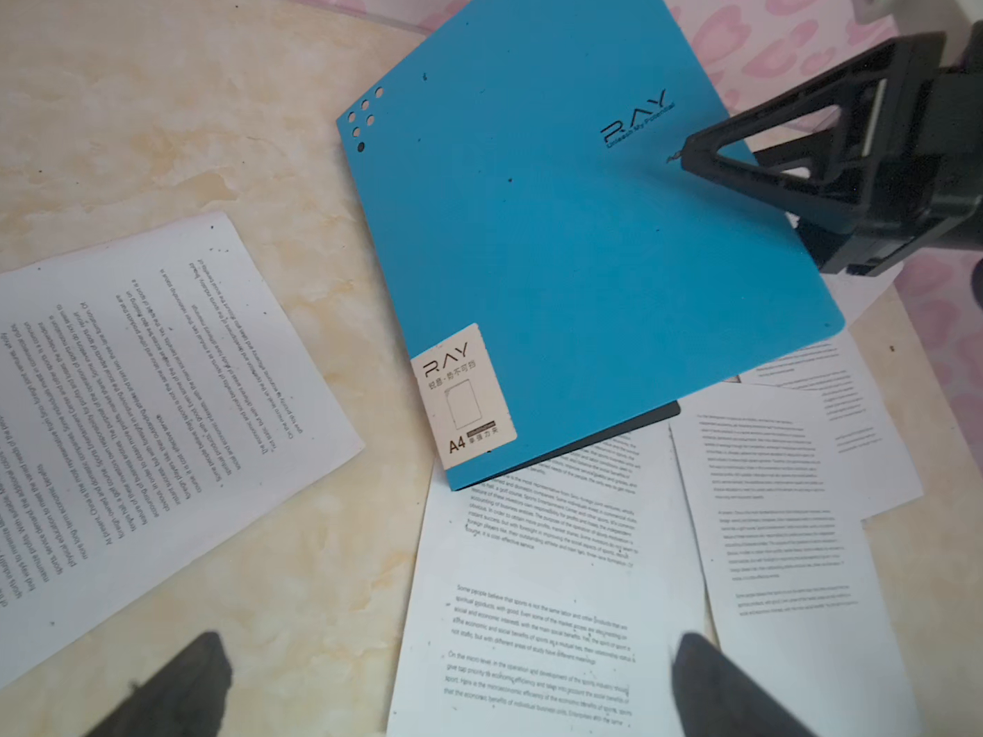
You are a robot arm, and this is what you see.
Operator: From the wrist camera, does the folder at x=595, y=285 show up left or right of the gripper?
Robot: right
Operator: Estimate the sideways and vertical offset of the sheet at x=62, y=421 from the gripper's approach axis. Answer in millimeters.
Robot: 225 to the left; 51 down
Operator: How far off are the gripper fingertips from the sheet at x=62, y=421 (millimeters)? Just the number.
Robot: 295
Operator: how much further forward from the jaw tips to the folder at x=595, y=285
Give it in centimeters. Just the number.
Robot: 21.8
